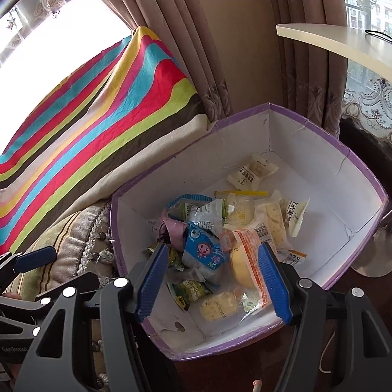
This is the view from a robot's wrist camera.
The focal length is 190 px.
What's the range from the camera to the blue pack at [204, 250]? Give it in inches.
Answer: About 9.2 in.
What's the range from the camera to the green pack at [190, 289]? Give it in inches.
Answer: About 9.9 in.
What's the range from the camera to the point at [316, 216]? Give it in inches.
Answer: About 10.0 in.
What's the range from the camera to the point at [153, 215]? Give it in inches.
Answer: About 13.4 in.
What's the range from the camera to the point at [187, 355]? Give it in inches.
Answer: About 4.8 in.
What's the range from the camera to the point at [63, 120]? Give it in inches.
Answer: About 20.2 in.
